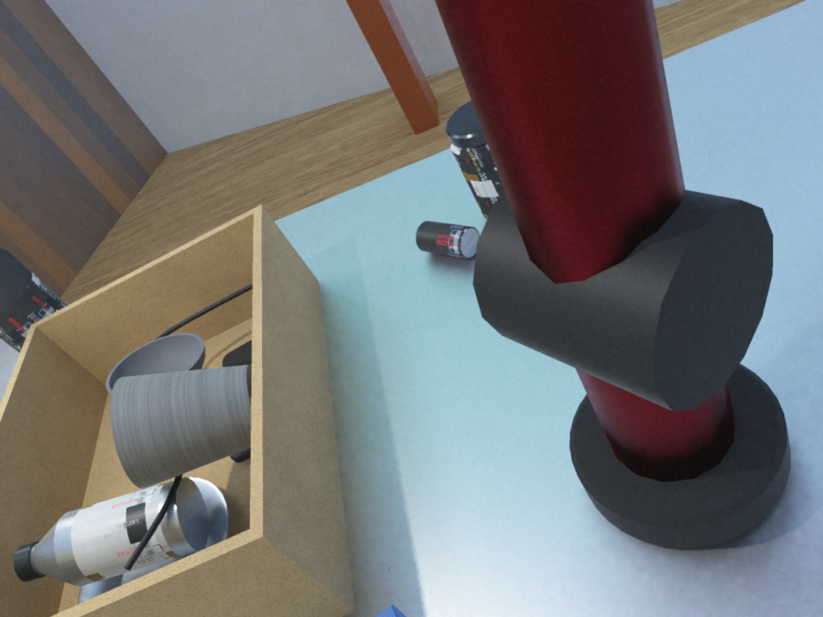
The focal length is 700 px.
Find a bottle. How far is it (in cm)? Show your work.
Location: (116, 535)
Endpoints: (99, 503), (121, 574)
Span in the image = √((121 − 99)² + (574 − 503)²) = 74 px
Real span ≈ 5.9 cm
Distance from the camera = focal length × real span ÷ span in the image = 700 × 5.9 ÷ 74 = 55.8 cm
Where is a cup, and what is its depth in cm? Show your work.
Location: (180, 421)
Endpoints: (178, 372), (188, 471)
Span in the image = √((188 − 178)² + (471 − 372)²) = 100 px
Real span ≈ 7.7 cm
Distance from the camera = focal length × real span ÷ span in the image = 700 × 7.7 ÷ 100 = 53.9 cm
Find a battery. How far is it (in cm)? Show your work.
Location: (447, 239)
Endpoints: (444, 255), (449, 224)
Span in the image = √((449 − 444)² + (255 − 224)²) = 31 px
Real span ≈ 3.2 cm
Distance from the camera = focal length × real span ÷ span in the image = 700 × 3.2 ÷ 31 = 72.3 cm
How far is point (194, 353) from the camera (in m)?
0.68
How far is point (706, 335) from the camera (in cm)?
33.2
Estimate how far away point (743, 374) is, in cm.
46.4
